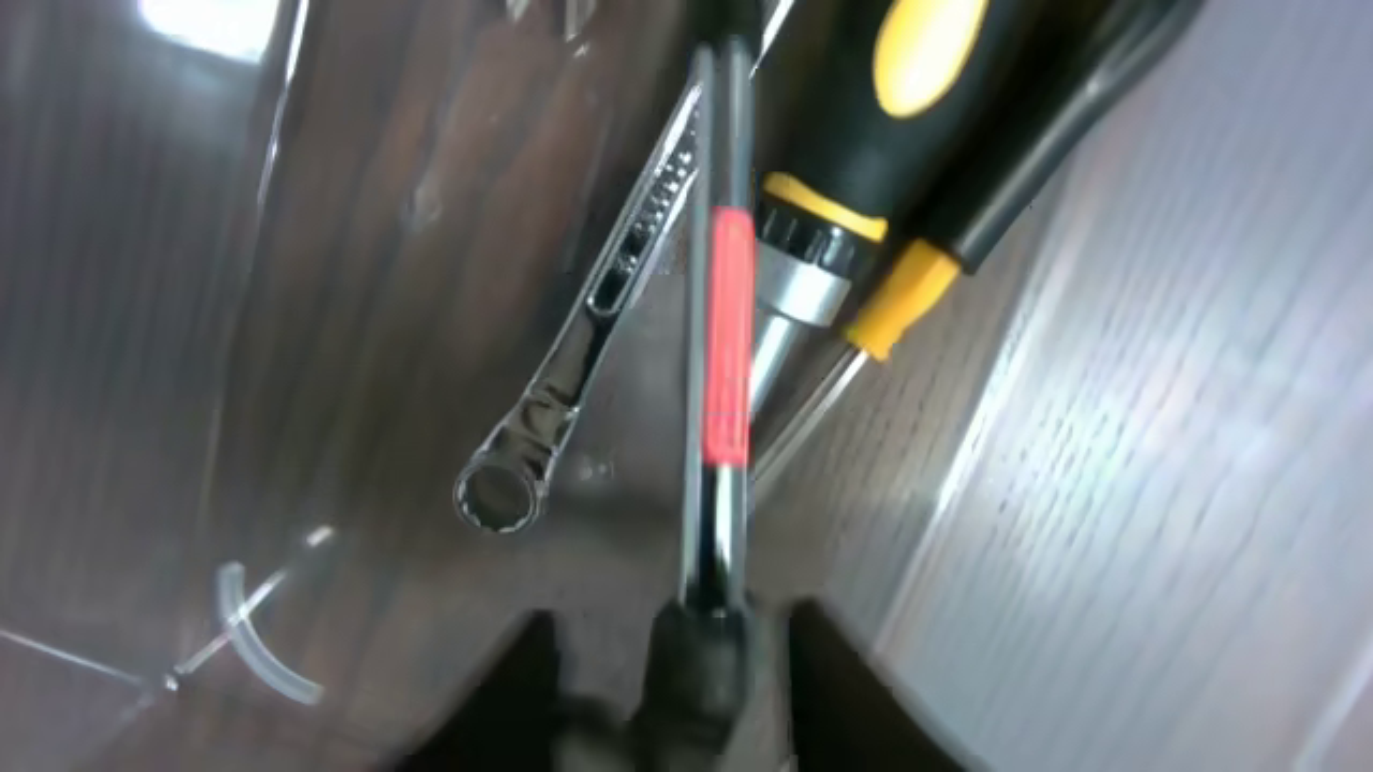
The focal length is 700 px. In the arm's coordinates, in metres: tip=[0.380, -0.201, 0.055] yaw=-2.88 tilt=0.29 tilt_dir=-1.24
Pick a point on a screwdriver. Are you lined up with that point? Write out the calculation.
Screwdriver: pixel (1131, 33)
Where the gripper would land: (693, 494)
Error right in the picture ≈ 0.077 m
Error up in the picture ≈ 0.091 m
Picture right, in the arm's axes = (cos(yaw), sin(yaw)) = (cos(-2.88), sin(-2.88)) = (-0.966, -0.259)
Picture up, in the arm's axes = (-sin(yaw), cos(yaw)) = (0.259, -0.966)
Move = error right * picture right + error up * picture up = 0.077 * (-0.966, -0.259) + 0.091 * (0.259, -0.966) = (-0.051, -0.108) m
Goal = tip + move = (0.380, -0.201) + (-0.051, -0.108) = (0.329, -0.309) m
Length of the move = sqrt((-0.051)^2 + (-0.108)^2) = 0.119 m
Lined up (within 0.02 m)? 0.119 >= 0.02, so no
